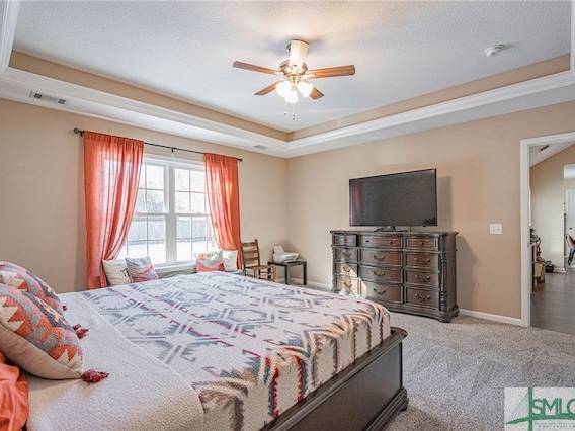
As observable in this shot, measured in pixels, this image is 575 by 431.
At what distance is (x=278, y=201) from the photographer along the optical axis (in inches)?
236

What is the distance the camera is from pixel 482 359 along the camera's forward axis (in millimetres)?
2759

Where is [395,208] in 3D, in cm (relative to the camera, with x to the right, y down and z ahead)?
(152, -9, 435)

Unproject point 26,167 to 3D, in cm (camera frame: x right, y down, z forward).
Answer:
(-280, -52, 327)

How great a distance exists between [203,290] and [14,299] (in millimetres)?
1495

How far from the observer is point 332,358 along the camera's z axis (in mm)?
1602

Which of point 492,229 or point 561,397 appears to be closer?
point 561,397

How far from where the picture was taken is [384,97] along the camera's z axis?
3948 mm

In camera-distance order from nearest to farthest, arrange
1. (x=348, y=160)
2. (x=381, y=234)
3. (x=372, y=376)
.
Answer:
(x=372, y=376) → (x=381, y=234) → (x=348, y=160)

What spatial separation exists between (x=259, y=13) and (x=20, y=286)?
2.40m

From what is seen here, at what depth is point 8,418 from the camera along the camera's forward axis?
32.9 inches

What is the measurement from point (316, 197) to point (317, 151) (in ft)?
2.79

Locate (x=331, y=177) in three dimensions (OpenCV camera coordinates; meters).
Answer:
(0.78, -0.68, 5.48)

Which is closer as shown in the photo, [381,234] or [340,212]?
[381,234]

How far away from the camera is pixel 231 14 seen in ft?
7.71

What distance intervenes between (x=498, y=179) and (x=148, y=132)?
460 centimetres

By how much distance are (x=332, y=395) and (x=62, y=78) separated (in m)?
3.67

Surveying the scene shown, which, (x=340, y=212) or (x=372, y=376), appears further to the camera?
(x=340, y=212)

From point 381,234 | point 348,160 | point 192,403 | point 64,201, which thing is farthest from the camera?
point 348,160

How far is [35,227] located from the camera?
130 inches

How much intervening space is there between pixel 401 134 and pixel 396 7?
2.44m

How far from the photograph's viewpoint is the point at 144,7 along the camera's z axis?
2.26 metres

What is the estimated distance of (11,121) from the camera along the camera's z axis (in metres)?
3.18
